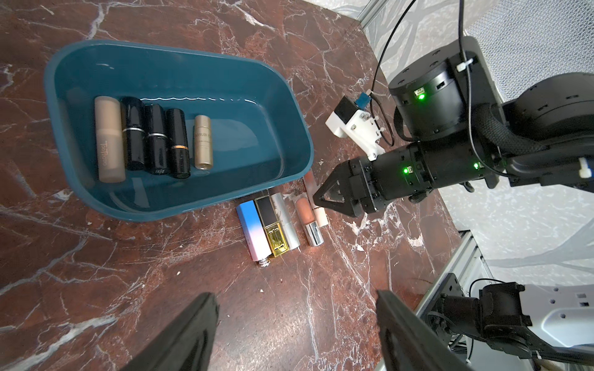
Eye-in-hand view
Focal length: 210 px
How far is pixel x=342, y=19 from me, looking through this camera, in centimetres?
62.2 centimetres
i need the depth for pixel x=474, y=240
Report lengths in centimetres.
63.4 centimetres
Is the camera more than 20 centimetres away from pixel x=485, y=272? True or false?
true
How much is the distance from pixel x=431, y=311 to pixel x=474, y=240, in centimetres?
37.4 centimetres
